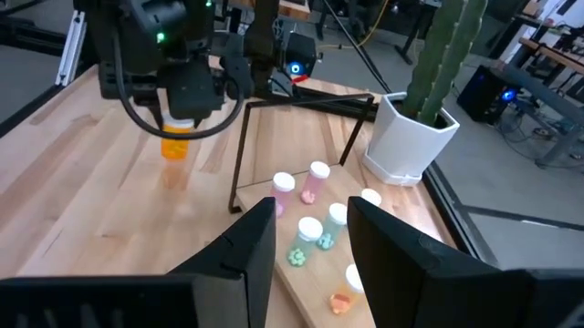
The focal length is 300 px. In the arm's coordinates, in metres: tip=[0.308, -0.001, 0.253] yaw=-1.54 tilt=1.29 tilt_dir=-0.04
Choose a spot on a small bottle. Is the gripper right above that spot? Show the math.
Small bottle: pixel (308, 224)
Spot straight below the gripper: below the image
Error right in the image ~ 0.046 m
Error up in the image ~ 0.131 m
Image right, in the arm's axes = (cos(yaw), sin(yaw)) = (cos(-1.54), sin(-1.54)) = (0.031, -1.000)
Image up, in the arm's axes = (-sin(yaw), cos(yaw)) = (1.000, 0.031)
Move = error right * image right + error up * image up = 0.046 * (0.031, -1.000) + 0.131 * (1.000, 0.031) = (0.132, -0.042) m
Goal = tip + move = (0.308, -0.001) + (0.132, -0.042) = (0.440, -0.043) m
Distance to move = sqrt(0.132**2 + (-0.042)**2) = 0.139 m
Lined up (within 0.02 m)? 0.139 >= 0.02, so no
